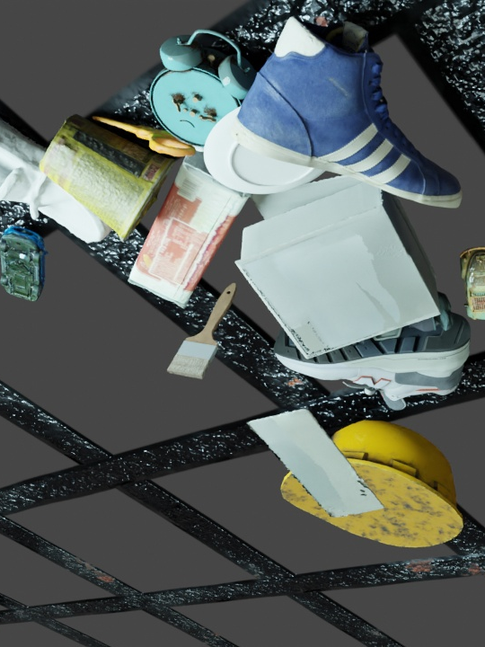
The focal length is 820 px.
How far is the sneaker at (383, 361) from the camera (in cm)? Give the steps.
Edge pixels: (275, 356), (470, 334)
True size across the view ≈ 24.1 cm
Size in pixels = √((470 - 275)² + (356 - 334)²) = 196 px
Depth = focal length · true size / size in pixels = 820 · 24.1 / 196 = 100.8 cm
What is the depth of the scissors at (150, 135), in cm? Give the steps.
Edge pixels: (93, 117), (195, 152)
True size across the view ≈ 10.8 cm
Size in pixels = √((195 - 93)² + (152 - 117)²) = 108 px
Depth = focal length · true size / size in pixels = 820 · 10.8 / 108 = 82.0 cm
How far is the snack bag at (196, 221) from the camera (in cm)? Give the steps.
Edge pixels: (201, 152), (134, 285)
True size across the view ≈ 16.7 cm
Size in pixels = √((201 - 134)² + (285 - 152)²) = 149 px
Depth = focal length · true size / size in pixels = 820 · 16.7 / 149 = 91.9 cm
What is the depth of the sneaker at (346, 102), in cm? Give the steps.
Edge pixels: (236, 116), (459, 184)
True size across the view ≈ 20.5 cm
Size in pixels = √((459 - 236)² + (184 - 116)²) = 233 px
Depth = focal length · true size / size in pixels = 820 · 20.5 / 233 = 72.1 cm
